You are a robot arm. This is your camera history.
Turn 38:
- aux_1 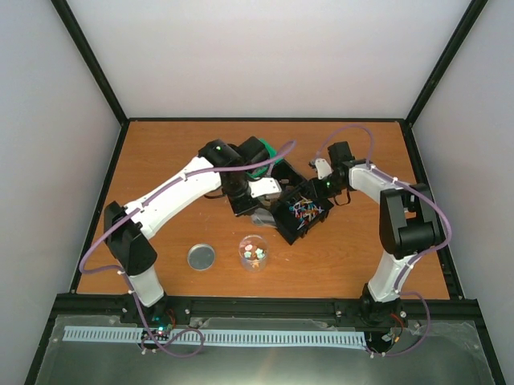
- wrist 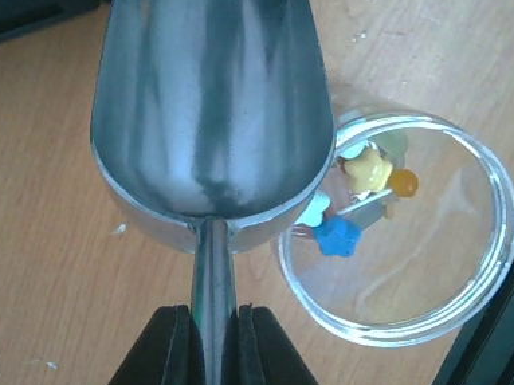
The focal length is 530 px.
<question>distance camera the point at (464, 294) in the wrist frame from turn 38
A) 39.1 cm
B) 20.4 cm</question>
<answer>B</answer>
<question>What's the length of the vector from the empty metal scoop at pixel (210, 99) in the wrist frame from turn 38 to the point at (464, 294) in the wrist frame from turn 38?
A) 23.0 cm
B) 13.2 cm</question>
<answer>B</answer>
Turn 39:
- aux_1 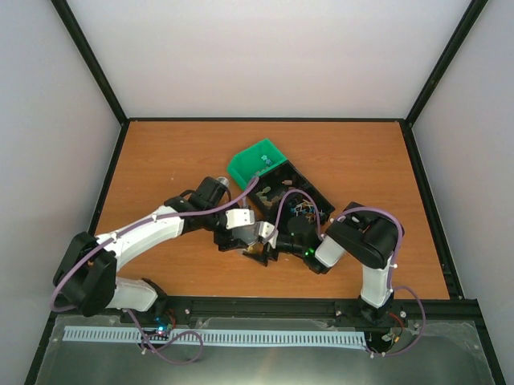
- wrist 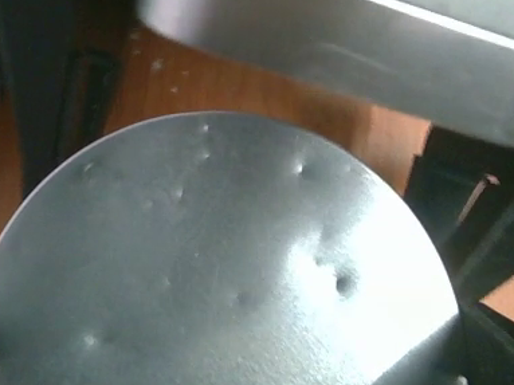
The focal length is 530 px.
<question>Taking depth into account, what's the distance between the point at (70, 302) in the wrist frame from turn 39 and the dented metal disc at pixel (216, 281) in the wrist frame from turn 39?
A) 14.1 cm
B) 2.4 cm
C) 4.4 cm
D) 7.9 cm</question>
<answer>B</answer>
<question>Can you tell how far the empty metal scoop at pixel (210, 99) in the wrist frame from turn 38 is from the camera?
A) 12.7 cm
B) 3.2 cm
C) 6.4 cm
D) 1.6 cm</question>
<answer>A</answer>
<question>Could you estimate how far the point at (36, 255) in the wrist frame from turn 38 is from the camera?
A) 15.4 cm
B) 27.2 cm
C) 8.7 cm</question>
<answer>B</answer>
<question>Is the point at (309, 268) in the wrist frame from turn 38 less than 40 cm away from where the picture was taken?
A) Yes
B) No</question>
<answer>A</answer>
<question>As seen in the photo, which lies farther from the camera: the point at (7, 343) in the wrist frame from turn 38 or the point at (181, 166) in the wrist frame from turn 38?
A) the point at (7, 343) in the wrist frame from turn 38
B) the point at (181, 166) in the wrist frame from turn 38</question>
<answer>A</answer>
